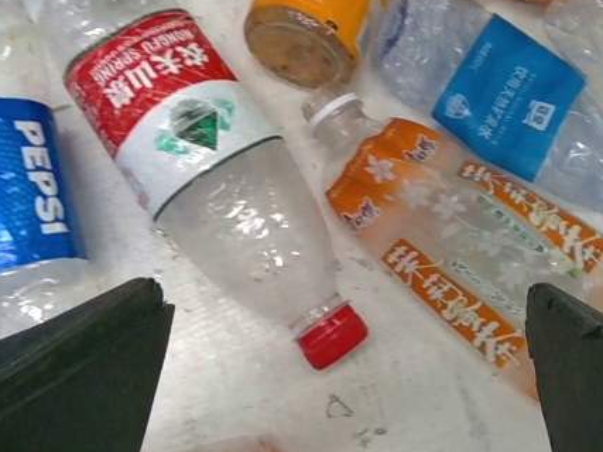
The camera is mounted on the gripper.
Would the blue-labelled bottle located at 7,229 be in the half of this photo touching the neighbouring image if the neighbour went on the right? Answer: No.
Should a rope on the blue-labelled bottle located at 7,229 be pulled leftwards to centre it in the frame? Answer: No.
